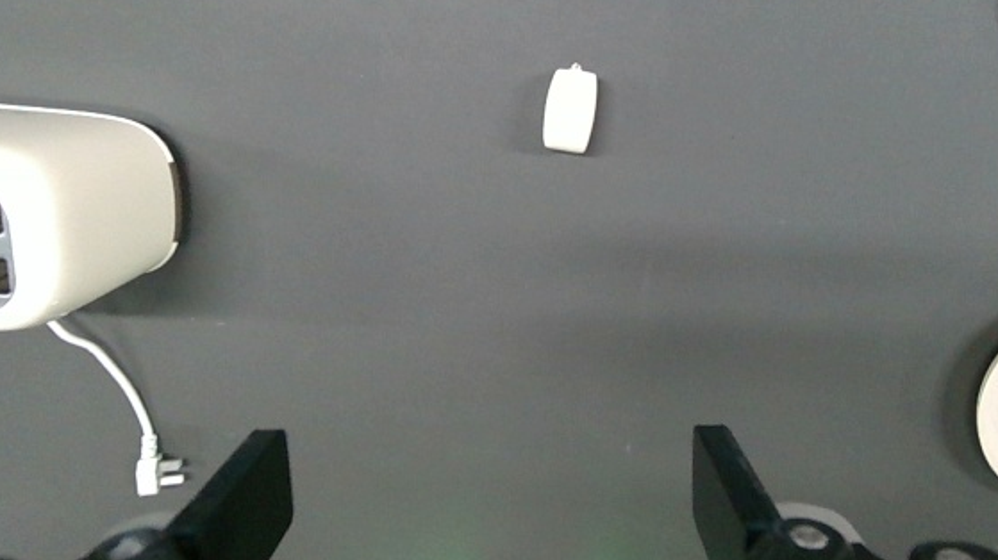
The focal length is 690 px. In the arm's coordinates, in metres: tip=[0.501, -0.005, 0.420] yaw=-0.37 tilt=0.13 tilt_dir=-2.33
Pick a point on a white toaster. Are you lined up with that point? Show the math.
White toaster: at (59, 213)
Where the gripper would land: (550, 179)
Gap right in the image ≈ -0.315 m
Gap up in the image ≈ 0.007 m, ignoring height (the point only appears below the landing spot because of the viewpoint)
Image right, in the arm's axes = (cos(yaw), sin(yaw)) = (cos(-0.37), sin(-0.37)) = (0.932, -0.362)
Image up, in the arm's axes = (-sin(yaw), cos(yaw)) = (0.362, 0.932)
Move = gap right × image right + gap up × image up = -0.315 × (0.932, -0.362) + 0.007 × (0.362, 0.932) = (-0.291, 0.121) m
Goal = tip + move = (0.501, -0.005) + (-0.291, 0.121) = (0.210, 0.116) m
Length of the move = √((-0.291)² + 0.121²) = 0.315 m
Lined up (within 0.02 m)? 0.315 ≥ 0.02, so no
